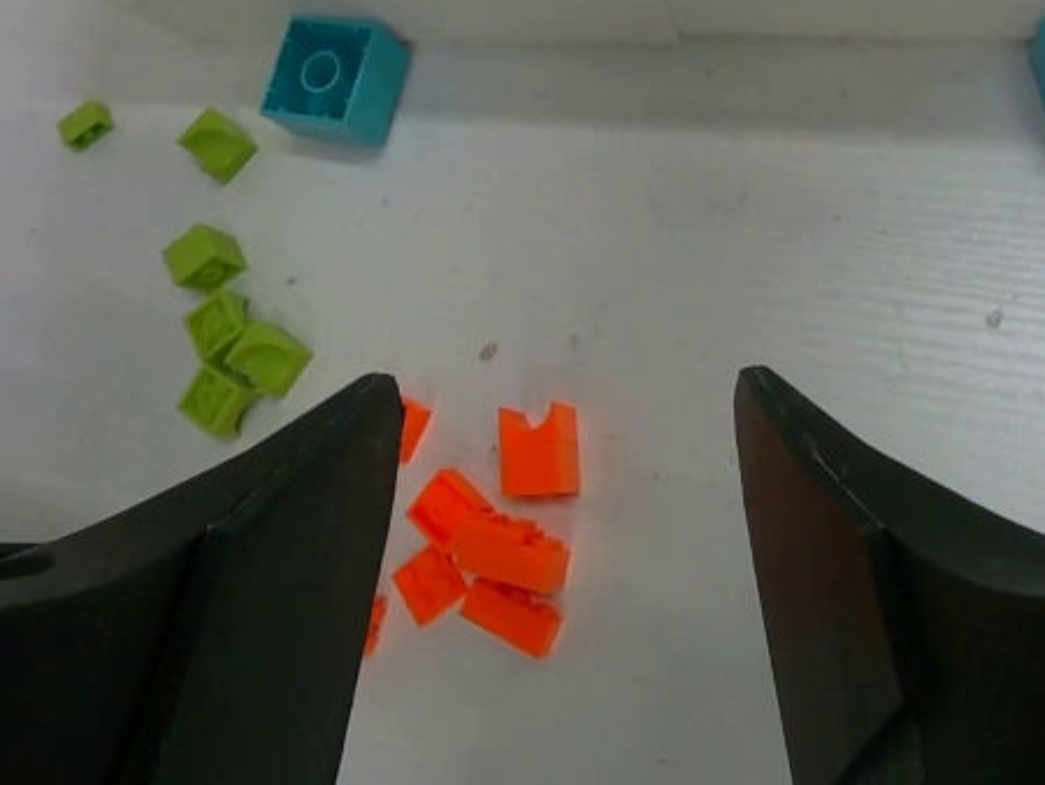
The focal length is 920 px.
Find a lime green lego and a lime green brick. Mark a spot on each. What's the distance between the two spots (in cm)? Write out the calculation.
Lime green lego: at (214, 138), depth: about 28.7 cm
Lime green brick: at (265, 356), depth: about 26.3 cm
Difference in the image plane: about 7.1 cm
Depth difference = 28.7 - 26.3 = 2.4 cm
Total distance = sqrt(difference in the image plane^2 + depth difference^2) = sqrt(7.1^2 + 2.4^2) = 7.5 cm
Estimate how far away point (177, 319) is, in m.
0.287
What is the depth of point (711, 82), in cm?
25.3
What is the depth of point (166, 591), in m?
0.070
